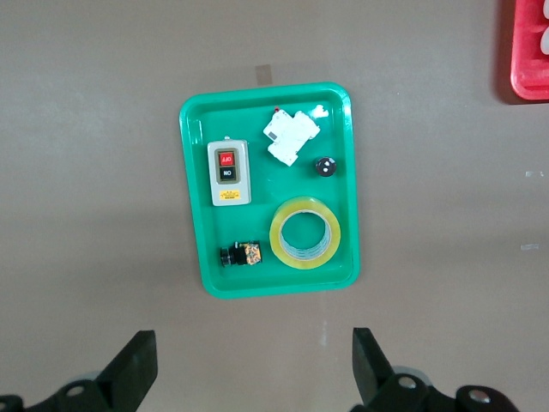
Input: Hey, how wide's the green tray? Give it in centimeters. Leave out the unit.
Output: 26
Input: How wide is the tape at pixel (x=311, y=257), so I know how far to open the claw? Give it in centimeters. Leave out the unit.
Output: 11
